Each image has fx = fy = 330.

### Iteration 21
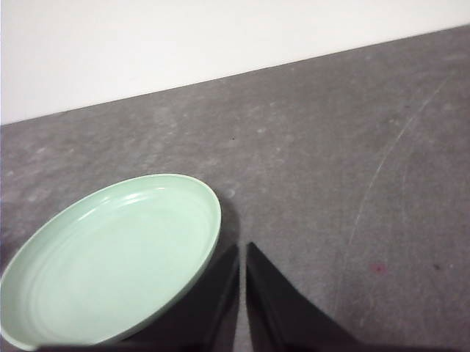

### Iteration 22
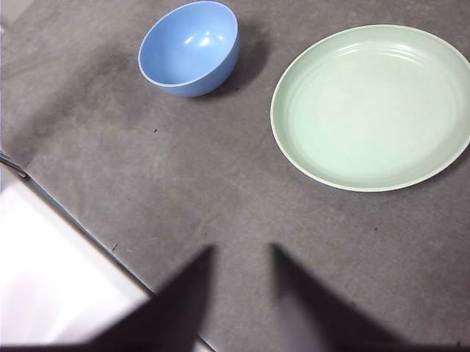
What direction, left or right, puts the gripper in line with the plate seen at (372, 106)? Right.
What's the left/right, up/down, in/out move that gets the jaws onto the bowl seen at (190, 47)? Left 7.2 cm, up 7.0 cm, forward 39.6 cm.
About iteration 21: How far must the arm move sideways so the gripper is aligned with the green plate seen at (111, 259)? Left 12.2 cm.
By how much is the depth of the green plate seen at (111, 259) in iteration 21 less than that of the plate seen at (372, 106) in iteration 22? 4.9 cm.
